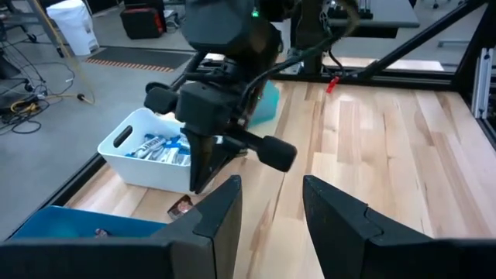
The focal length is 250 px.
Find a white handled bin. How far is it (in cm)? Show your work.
Location: (67, 12)
Edges: (63, 34), (90, 15)
Apparent span = √((90 - 63)² + (34 - 15)²) = 33 px
Real span ≈ 42.7 cm
Depth = focal length · real span / apparent span = 250 · 42.7 / 33 = 323.5 cm
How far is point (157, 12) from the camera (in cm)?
364.3
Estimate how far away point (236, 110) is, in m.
0.24
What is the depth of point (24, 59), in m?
3.26
